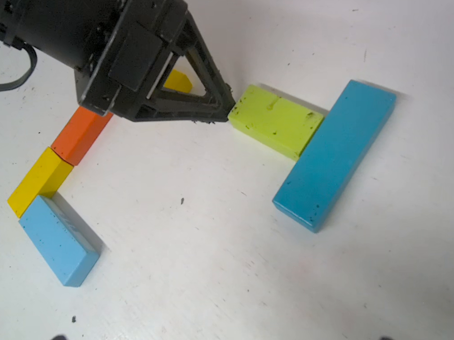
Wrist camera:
### How wide should I open the fingers to get around the light blue rectangular wooden block located at (321, 173)?
a. 0.5 inches
b. 1.2 inches
c. 5.5 inches
d. 2.5 inches
b.

### I'd like the real length of the light blue rectangular wooden block located at (321, 173), please.
a. 7.0 inches
b. 3.6 inches
b.

